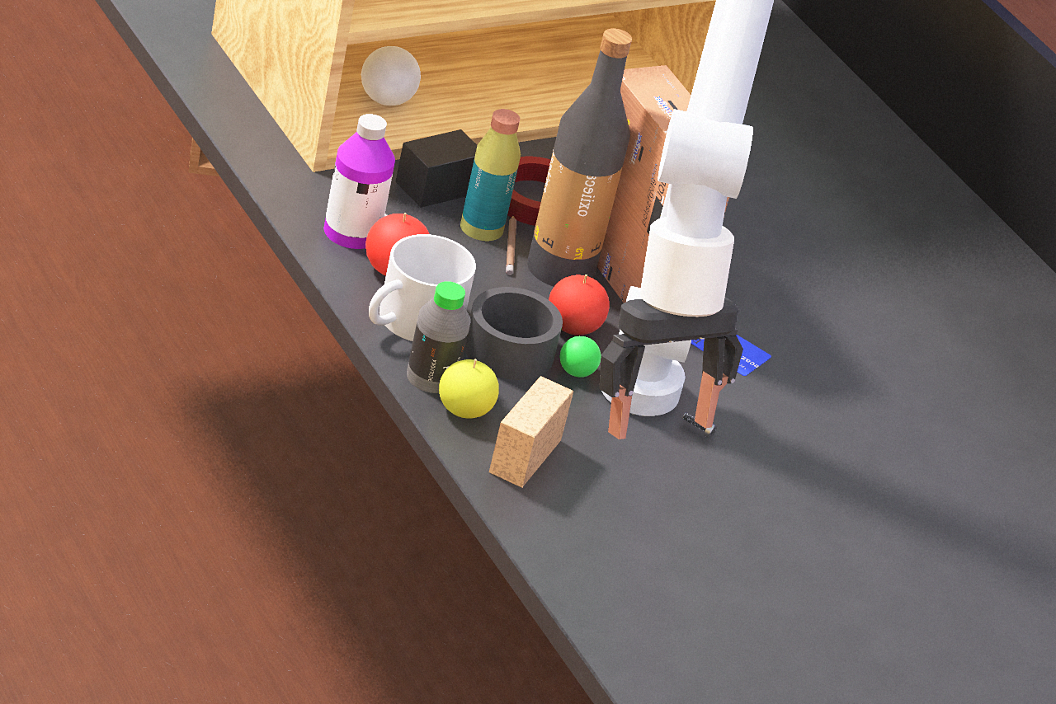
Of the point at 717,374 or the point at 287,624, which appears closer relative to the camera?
the point at 717,374

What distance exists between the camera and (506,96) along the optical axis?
10.853ft

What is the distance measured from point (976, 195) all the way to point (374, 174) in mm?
795

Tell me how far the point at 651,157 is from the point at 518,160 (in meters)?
0.167

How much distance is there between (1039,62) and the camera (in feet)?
10.576

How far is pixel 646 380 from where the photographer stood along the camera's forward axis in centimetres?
289.1

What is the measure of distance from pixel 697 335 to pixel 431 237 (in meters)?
0.530

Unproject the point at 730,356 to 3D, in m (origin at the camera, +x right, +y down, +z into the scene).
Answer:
(0.184, 0.004, 2.552)

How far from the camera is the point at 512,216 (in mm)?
3132

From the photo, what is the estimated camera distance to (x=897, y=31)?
344.3 centimetres

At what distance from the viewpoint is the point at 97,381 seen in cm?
393.8

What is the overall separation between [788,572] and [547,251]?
1.604 feet

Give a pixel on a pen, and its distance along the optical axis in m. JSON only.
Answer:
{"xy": [511, 246], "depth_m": 3.080}

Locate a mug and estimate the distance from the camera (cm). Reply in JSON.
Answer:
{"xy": [418, 279], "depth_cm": 298.5}

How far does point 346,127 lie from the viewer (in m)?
3.192

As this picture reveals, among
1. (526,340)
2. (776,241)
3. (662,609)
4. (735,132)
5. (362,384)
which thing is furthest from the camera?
(362,384)

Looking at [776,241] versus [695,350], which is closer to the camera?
[695,350]

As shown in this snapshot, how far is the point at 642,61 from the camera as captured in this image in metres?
3.428

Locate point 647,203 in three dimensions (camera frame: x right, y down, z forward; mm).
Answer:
(126, -158, 2975)
